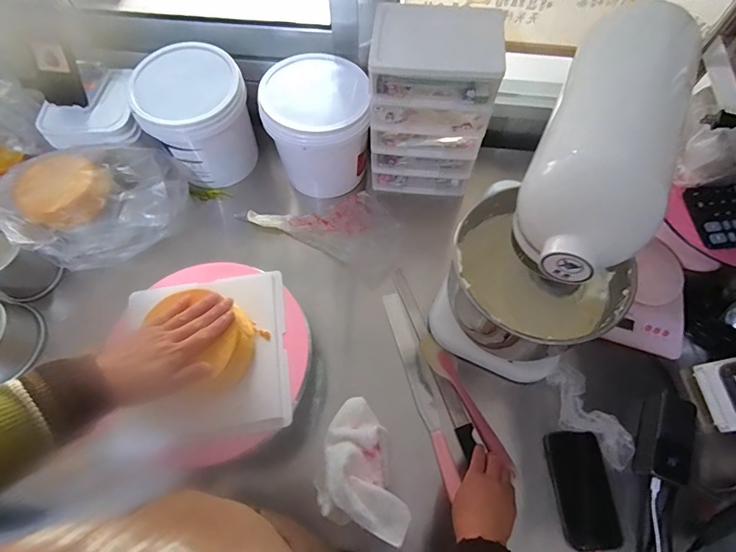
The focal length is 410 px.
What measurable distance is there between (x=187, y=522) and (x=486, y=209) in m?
0.516

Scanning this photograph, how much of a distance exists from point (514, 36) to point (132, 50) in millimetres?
711

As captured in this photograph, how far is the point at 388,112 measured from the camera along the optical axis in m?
0.668

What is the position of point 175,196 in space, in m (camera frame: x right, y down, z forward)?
(-0.379, -0.157, 0.813)

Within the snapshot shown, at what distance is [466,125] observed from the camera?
67.8 centimetres

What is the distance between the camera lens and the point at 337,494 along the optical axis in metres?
0.579

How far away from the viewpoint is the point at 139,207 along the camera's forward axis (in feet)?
2.378

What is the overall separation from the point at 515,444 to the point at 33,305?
1.153 m

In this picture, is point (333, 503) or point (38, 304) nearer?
point (333, 503)

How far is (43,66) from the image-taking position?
72.3 centimetres

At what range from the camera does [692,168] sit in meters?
0.663

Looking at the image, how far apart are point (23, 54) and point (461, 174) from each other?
2.577 feet

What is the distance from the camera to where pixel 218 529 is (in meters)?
0.352

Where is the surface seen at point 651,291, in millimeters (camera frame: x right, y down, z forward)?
(480, 27, 692)

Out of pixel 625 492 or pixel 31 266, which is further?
pixel 31 266

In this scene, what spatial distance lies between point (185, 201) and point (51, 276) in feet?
0.882

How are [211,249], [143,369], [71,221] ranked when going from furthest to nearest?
[211,249] → [71,221] → [143,369]

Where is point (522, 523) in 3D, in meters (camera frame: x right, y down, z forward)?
(0.364, 0.581, 0.962)

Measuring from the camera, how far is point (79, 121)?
76.5cm

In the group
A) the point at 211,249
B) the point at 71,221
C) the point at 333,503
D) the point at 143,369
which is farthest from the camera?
the point at 211,249

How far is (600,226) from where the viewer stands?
0.382 metres

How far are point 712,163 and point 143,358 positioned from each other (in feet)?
2.812
